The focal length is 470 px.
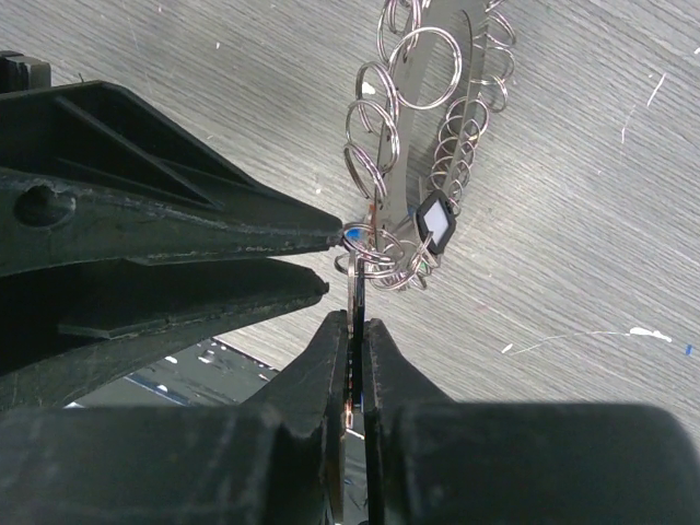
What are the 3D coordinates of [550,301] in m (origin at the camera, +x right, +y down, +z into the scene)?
(0.126, 0.024, 0.292)

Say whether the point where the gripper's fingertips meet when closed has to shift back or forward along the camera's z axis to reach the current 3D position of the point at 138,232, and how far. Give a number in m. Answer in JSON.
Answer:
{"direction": "back", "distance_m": 0.048}

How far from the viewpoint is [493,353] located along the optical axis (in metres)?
0.309

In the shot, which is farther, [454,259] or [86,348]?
[454,259]

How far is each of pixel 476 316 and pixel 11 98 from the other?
0.260 m

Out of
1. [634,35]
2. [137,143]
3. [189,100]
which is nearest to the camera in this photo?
[137,143]

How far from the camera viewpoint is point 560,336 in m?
0.300

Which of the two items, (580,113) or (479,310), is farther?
(479,310)

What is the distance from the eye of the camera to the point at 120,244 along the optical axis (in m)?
0.099

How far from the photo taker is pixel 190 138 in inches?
5.48

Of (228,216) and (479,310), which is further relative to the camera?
(479,310)

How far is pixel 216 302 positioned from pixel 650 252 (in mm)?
260

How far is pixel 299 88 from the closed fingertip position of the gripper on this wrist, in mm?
164

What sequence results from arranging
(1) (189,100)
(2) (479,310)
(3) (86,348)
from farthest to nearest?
1. (2) (479,310)
2. (1) (189,100)
3. (3) (86,348)

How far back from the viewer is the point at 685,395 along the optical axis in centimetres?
30.6

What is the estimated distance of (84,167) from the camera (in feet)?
0.390

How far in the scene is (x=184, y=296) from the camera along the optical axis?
0.411 feet

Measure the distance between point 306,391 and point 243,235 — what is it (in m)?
0.048

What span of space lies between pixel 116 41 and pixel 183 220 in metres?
0.213

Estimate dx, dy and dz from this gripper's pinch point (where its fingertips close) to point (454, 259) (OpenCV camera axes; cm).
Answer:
(6.2, -2.2, 13.9)

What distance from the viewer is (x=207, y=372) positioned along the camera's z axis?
33.8 centimetres

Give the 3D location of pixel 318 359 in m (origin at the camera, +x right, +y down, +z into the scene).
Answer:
(-0.007, 0.021, 0.103)

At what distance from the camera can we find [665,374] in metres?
0.302

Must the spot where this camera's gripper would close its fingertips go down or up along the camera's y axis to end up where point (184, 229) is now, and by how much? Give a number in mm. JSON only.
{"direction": "up", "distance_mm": 27}

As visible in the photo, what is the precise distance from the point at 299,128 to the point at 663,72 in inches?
7.67

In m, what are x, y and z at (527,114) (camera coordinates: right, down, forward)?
(0.097, -0.080, 0.254)

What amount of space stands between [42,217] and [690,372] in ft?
1.183
